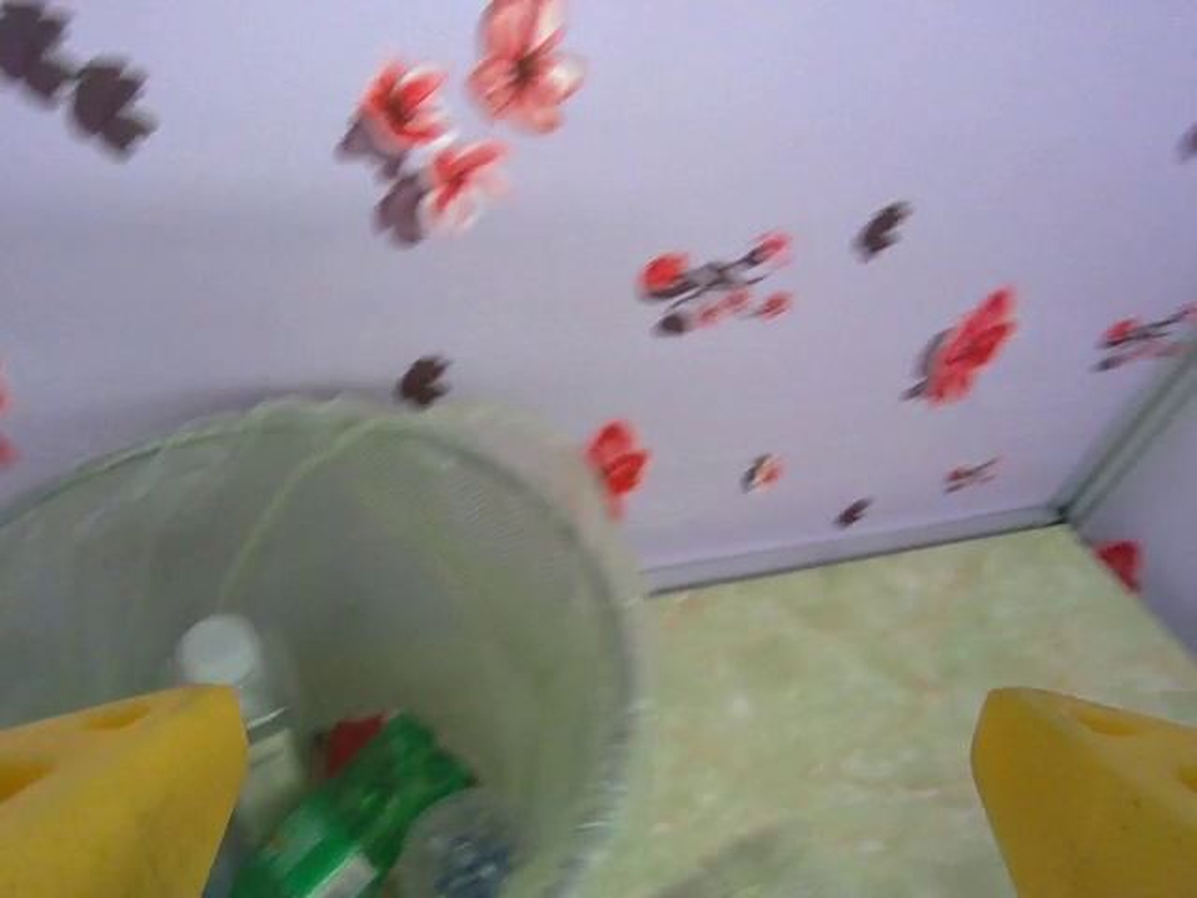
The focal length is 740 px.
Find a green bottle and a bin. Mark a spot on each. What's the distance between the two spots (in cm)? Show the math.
Green bottle: pixel (339, 842), depth ~ 37.5 cm
Bin: pixel (438, 565), depth ~ 38.9 cm
Offset across the image ~ 14.9 cm
Depth offset = 38.9 - 37.5 = 1.4 cm
Straight-line distance = sqrt(offset across the image**2 + depth offset**2) = sqrt(14.9**2 + 1.4**2) = 15.0 cm
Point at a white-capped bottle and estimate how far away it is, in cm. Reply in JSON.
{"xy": [217, 653], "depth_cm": 33.7}
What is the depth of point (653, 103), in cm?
40.6
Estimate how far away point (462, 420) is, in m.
0.344
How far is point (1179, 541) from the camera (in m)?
0.761
